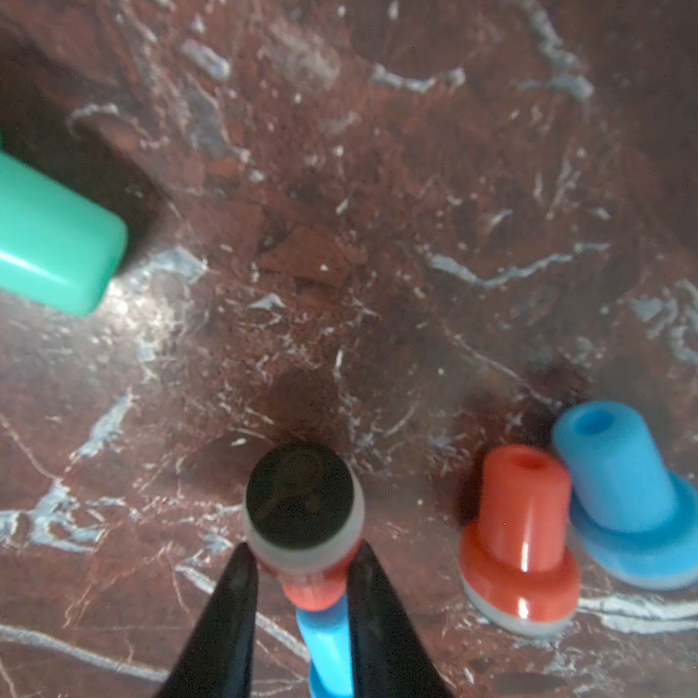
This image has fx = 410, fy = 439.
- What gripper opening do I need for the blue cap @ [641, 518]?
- roughly 2.4 cm
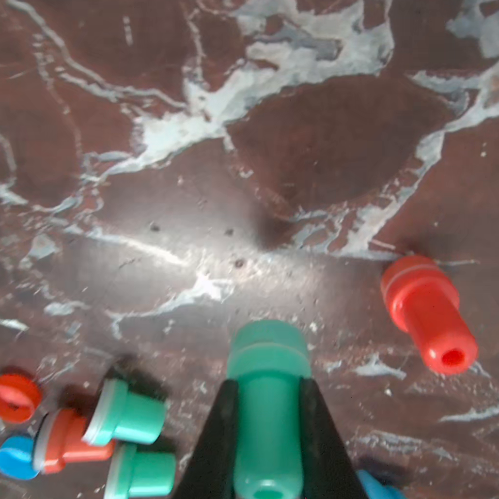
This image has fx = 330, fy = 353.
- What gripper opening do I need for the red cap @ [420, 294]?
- roughly 2.4 cm
